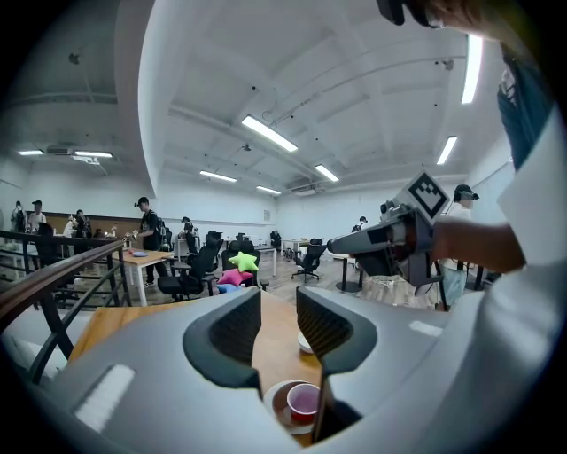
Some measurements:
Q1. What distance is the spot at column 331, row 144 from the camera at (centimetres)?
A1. Approximately 337.5 cm

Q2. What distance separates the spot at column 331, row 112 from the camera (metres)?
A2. Approximately 2.277 m

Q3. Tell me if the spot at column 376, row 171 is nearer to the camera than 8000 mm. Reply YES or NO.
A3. YES

